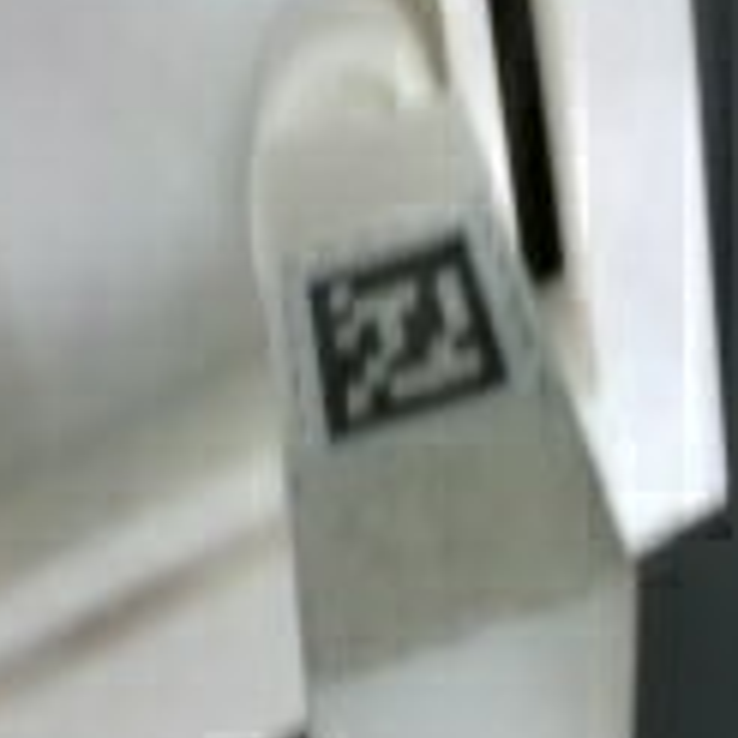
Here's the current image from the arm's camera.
estimated depth of the tabletop located at <27, 87> (cm): 17.4
the leg located at <459, 567> distance to camera (cm): 8.8
front-most of the surface at <57, 213>, the surface at <435, 621>: surface at <435, 621>
the surface at <429, 159> range from camera (cm): 12.7
the surface at <651, 357> depth (from camera) (cm): 16.3
the surface at <261, 195> camera range (cm): 13.0
viewer distance to the surface at <45, 219> (cm): 18.0
